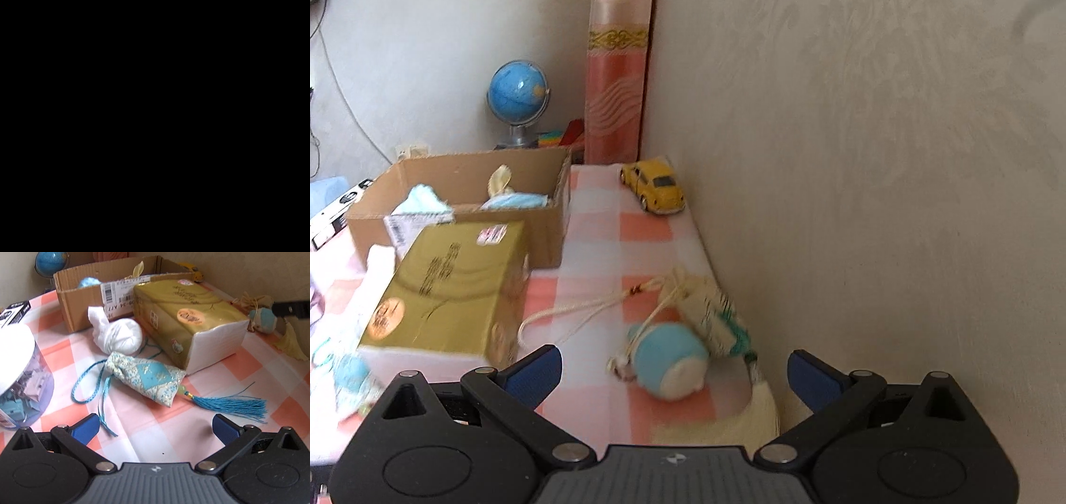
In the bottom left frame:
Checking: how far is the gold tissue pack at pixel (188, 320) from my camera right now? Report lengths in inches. It's roughly 6.3 inches from the lens.
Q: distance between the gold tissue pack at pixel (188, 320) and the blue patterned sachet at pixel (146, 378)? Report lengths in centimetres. 6.9 centimetres or so.
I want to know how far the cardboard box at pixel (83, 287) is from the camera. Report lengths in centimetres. Its depth is about 18.7 centimetres.
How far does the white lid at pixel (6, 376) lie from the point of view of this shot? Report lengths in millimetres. I'd estimate 100 millimetres.
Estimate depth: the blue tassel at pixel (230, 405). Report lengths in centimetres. 16.6 centimetres or so.
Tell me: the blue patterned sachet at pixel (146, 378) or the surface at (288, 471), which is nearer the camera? The surface at (288, 471), I think.
